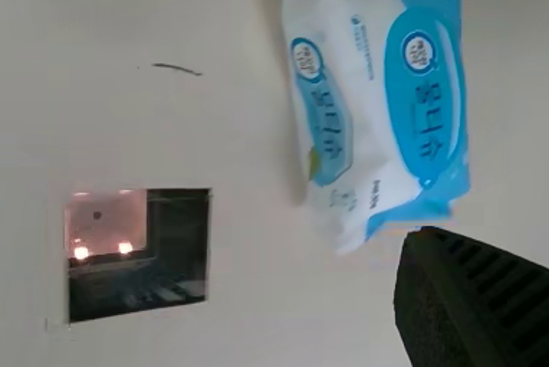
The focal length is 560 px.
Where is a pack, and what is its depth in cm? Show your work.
Pixel: (383, 95)
Edges: (293, 101), (464, 85)
Apparent span = √((464 - 293)² + (101 - 85)²) = 172 px
Real span ≈ 8.0 cm
Depth = focal length × real span / apparent span = 560 × 8.0 / 172 = 26.0 cm
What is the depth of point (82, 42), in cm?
23.1
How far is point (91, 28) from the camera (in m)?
0.232
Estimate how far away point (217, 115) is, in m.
0.267
